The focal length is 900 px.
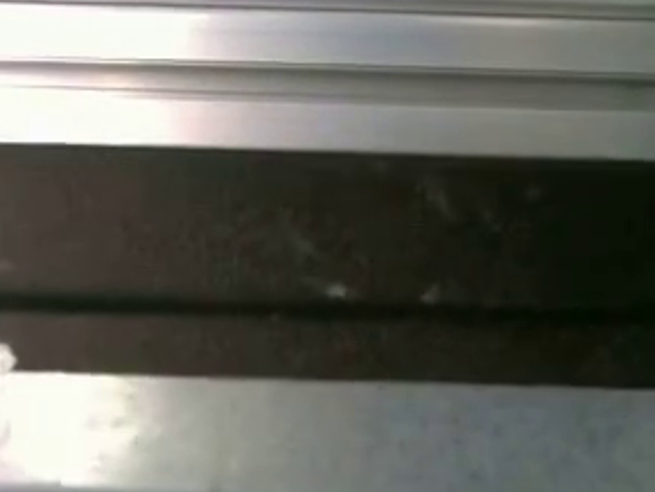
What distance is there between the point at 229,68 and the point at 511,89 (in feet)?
0.239

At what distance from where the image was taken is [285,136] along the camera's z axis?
0.233 metres

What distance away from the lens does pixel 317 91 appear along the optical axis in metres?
0.232

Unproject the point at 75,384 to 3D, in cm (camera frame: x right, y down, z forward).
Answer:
(-1.3, 0.7, 4.9)

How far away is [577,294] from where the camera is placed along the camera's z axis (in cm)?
4.5

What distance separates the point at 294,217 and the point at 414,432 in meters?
0.013

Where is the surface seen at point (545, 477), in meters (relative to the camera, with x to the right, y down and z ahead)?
(0.011, 0.012, 0.046)

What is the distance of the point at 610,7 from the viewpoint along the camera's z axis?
22.1cm

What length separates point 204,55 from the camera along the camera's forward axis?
23.4cm

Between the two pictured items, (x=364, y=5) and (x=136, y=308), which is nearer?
(x=136, y=308)

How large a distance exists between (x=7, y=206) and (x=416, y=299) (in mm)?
21

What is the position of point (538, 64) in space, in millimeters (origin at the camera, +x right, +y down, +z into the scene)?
(54, -47, 224)

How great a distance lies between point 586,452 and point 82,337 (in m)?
0.027

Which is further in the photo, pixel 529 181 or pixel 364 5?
pixel 364 5

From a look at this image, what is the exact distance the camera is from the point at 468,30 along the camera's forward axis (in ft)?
0.743

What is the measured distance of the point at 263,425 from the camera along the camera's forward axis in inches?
1.88

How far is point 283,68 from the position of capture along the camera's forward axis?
0.764 ft

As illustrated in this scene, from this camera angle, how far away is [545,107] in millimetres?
225
